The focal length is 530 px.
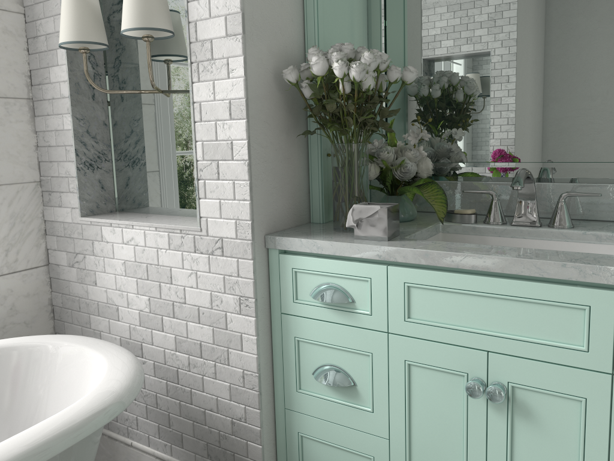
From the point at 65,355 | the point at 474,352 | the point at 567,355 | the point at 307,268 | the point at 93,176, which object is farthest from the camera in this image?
the point at 93,176

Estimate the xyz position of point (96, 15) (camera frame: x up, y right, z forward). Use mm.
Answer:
(733, -802, 2022)

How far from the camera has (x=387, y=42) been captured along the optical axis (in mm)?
2269

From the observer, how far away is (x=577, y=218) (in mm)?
1946

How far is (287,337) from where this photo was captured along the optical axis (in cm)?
184

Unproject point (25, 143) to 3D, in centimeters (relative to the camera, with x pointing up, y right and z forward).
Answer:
(28, -124, 234)

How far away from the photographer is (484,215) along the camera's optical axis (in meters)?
2.11

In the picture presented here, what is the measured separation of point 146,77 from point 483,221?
4.82ft

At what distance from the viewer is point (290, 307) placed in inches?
71.7

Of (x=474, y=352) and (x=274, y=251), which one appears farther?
(x=274, y=251)

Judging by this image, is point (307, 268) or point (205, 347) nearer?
point (307, 268)

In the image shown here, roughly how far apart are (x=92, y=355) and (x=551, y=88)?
1.90 metres

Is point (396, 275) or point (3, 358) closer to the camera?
point (396, 275)

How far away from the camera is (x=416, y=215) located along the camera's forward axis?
6.73ft

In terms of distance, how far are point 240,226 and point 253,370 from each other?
504 mm

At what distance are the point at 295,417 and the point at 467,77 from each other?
144 cm

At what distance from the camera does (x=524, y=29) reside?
1972mm

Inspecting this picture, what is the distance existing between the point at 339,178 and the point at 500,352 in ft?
2.45

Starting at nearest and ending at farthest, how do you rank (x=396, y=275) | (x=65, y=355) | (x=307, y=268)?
1. (x=396, y=275)
2. (x=307, y=268)
3. (x=65, y=355)

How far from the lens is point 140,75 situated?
2230 millimetres

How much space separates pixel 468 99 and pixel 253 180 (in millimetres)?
954

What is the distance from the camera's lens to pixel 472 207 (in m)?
2.15

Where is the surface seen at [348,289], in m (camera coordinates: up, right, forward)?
(-0.26, 0.13, 1.69)
